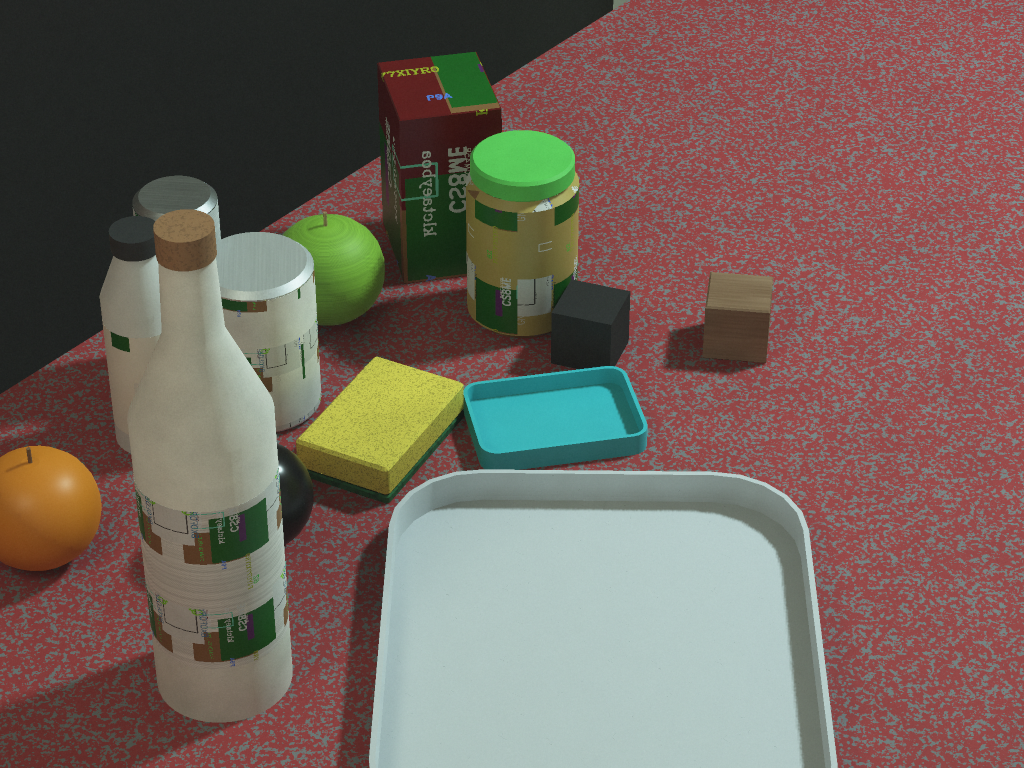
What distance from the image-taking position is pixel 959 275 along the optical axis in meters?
1.744

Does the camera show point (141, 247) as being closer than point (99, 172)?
Yes

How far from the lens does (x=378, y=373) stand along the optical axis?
1606 millimetres

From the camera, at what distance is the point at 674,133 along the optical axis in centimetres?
189.6

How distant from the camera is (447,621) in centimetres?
145.5

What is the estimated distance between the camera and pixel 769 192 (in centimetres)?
183.0

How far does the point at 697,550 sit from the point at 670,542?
0.017 metres

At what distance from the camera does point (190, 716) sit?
139.5 cm

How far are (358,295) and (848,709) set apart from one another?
45.5cm

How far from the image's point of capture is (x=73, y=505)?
57.51 inches

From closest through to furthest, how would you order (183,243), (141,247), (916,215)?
(183,243) → (141,247) → (916,215)

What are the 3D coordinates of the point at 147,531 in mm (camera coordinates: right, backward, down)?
(-192, -1330, 78)

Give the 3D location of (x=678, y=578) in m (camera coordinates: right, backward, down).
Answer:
(0.098, -1.485, 0.114)

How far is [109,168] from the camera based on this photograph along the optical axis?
2039 mm

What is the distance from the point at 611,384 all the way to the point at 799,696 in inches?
12.03

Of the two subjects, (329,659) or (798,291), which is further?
(798,291)

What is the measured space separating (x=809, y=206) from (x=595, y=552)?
419 millimetres
